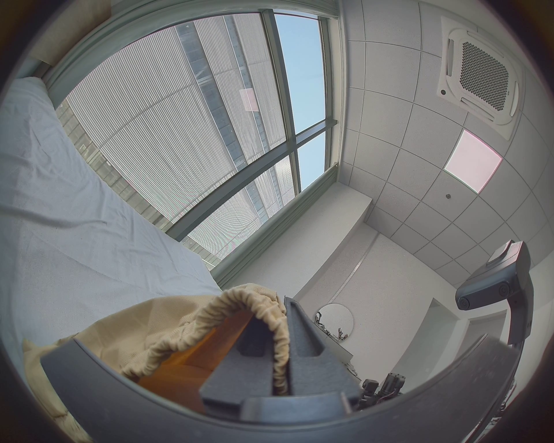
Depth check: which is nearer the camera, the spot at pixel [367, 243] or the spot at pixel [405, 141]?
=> spot at pixel [405, 141]
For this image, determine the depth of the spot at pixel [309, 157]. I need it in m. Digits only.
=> 2.12
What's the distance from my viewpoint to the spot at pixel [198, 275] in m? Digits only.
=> 1.04
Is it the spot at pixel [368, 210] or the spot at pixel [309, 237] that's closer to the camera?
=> spot at pixel [309, 237]
